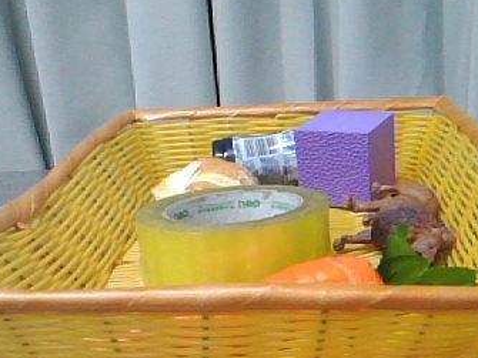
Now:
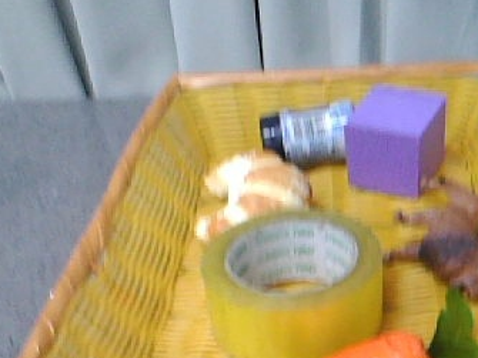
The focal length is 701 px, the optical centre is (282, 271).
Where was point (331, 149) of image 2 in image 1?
[283, 168]
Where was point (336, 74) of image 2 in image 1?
[288, 109]
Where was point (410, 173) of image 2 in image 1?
[361, 174]
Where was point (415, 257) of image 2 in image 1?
[368, 238]
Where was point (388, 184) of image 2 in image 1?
[340, 194]
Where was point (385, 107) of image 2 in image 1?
[335, 120]
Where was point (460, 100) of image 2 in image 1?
[409, 132]
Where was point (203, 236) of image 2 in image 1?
hidden
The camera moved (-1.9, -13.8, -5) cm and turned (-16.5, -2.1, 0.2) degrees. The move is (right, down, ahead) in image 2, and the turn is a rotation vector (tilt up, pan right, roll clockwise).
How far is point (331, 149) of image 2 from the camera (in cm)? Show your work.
Same point in image 1: (283, 168)
Lens distortion: small
With the camera's turn undone = (283, 168) rotated by (16.5, 2.1, -0.2) degrees = (309, -54)
Disparity in y = -54 - 149 = -203 px
Pixels from centre = -54 - 271 = -325 px
Depth = (focal length × move down - pixels from centre × move ahead) / disparity = (701 × (-13.8) - (-325) × (-5)) / (-203) = (-9673.8 - 1625) / (-203) = -11298.8 / (-203) = 55.7 cm
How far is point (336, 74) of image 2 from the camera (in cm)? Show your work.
Same point in image 1: (288, 109)
Lens distortion: small
With the camera's turn undone = (288, 109) rotated by (16.5, 2.1, -0.2) degrees = (315, -126)
Disparity in y = -126 - 74 = -200 px
Pixels from centre = -126 - 271 = -397 px
Depth = (focal length × move down - pixels from centre × move ahead) / disparity = (701 × (-13.8) - (-397) × (-5)) / (-200) = (-9673.8 - 1985) / (-200) = -11658.8 / (-200) = 58.3 cm
